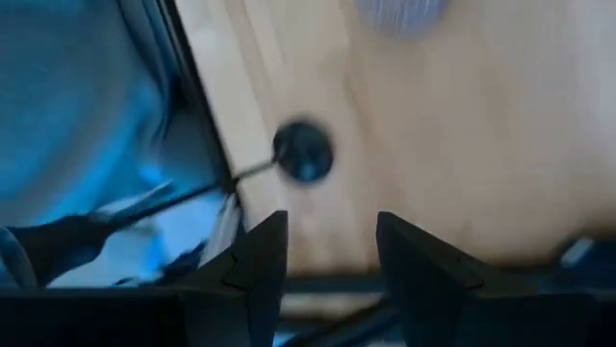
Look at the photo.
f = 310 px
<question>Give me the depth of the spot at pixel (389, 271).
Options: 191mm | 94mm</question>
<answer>94mm</answer>
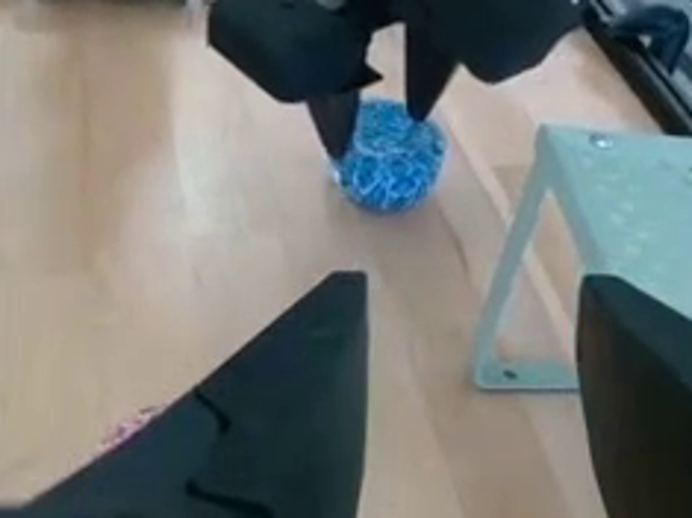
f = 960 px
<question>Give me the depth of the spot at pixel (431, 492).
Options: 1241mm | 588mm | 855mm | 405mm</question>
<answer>405mm</answer>
